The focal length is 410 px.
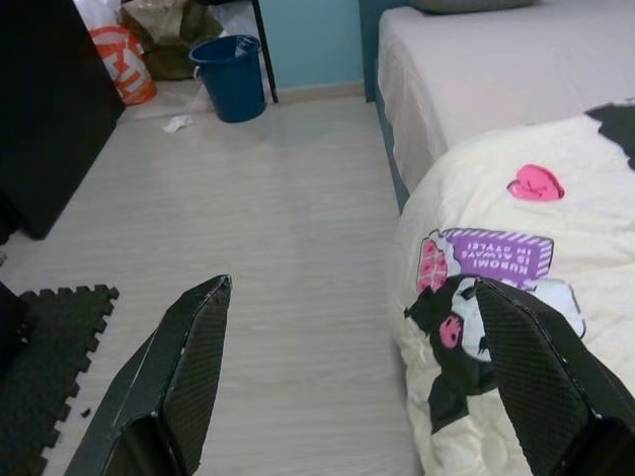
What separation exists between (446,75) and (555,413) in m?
0.871

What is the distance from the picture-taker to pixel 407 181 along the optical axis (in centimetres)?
90.7

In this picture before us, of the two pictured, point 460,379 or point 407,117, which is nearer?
point 460,379

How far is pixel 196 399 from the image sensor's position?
81 millimetres

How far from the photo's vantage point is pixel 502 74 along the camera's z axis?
32.35 inches

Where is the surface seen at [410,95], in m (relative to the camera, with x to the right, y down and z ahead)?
(0.196, -0.299, 0.876)

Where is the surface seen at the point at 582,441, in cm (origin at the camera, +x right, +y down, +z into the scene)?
(4.4, 3.3, 6.9)

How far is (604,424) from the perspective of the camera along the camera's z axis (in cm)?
6.5

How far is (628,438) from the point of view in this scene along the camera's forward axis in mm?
64

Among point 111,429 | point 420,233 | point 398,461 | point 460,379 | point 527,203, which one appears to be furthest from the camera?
point 398,461

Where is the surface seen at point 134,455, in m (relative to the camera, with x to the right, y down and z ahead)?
(-0.028, 0.034, 0.065)

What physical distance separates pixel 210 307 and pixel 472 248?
0.441 metres

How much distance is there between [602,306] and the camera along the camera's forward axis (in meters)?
0.405

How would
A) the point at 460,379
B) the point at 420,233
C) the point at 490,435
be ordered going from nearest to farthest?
the point at 490,435
the point at 460,379
the point at 420,233

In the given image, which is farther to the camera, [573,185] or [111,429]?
[573,185]

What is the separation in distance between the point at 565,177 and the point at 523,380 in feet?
1.737

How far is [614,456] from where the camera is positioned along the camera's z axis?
66mm

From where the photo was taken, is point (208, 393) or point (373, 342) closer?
point (208, 393)

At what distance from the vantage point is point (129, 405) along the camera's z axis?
0.067 metres

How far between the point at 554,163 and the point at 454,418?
354 millimetres

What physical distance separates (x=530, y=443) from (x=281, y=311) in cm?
93.9

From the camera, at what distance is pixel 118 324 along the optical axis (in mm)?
1046

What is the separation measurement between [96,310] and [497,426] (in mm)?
1024
